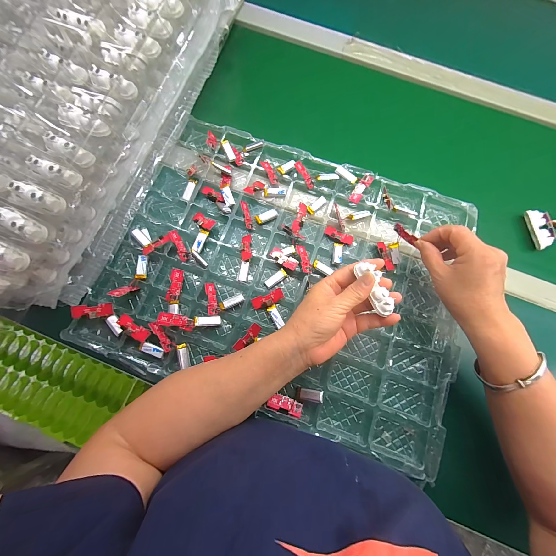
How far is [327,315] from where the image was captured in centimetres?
24.5

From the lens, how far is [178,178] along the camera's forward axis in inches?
15.23

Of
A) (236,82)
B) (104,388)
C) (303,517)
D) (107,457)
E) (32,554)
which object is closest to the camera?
(32,554)

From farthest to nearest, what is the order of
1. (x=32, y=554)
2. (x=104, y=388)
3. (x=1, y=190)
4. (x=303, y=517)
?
(x=104, y=388), (x=1, y=190), (x=303, y=517), (x=32, y=554)

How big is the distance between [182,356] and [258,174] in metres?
0.287

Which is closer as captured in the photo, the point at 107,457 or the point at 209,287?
the point at 107,457

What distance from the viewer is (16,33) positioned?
0.324m

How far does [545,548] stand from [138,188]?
24.07 inches

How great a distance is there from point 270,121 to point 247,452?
0.659m

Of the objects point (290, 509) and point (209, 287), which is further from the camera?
point (209, 287)

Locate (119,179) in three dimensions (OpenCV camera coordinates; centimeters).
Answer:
(-22.1, -13.8, 34.1)

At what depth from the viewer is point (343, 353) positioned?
0.321 meters

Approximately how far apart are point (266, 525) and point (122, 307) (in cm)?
29.0

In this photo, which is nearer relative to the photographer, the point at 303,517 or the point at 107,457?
the point at 303,517

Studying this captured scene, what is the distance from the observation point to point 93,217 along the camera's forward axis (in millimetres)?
329

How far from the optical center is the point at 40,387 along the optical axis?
56.0cm

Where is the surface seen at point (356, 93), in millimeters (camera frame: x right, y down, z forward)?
(181, -427, 565)

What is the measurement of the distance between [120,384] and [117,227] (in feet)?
1.365

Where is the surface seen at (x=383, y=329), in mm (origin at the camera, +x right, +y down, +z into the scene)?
(145, 70, 334)

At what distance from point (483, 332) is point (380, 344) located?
0.114m

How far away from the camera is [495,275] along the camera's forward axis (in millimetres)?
246

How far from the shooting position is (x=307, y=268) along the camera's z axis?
329mm

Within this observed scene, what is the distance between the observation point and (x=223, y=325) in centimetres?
32.9
